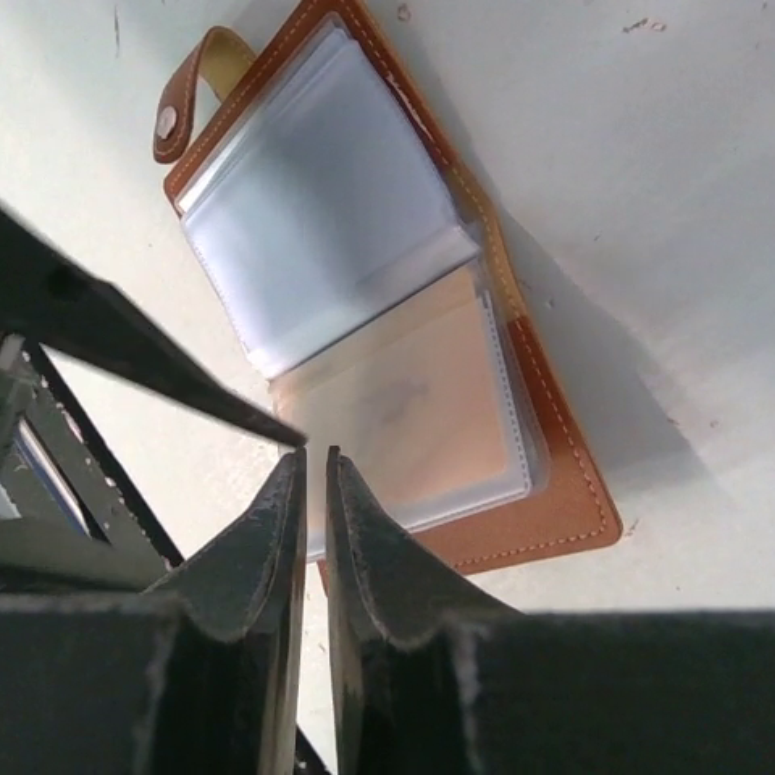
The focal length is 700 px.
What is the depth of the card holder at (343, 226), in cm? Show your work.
Physical span ≈ 15.6 cm
Edges: (255, 57), (515, 562)
Span in pixels = √((515 − 255)² + (562 − 57)²) = 568 px
Depth = focal length × physical span ÷ span in pixels = 700 × 15.6 ÷ 568 = 19.2 cm
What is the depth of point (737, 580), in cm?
17.0
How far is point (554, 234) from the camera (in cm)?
16.8
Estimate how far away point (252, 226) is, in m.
0.22
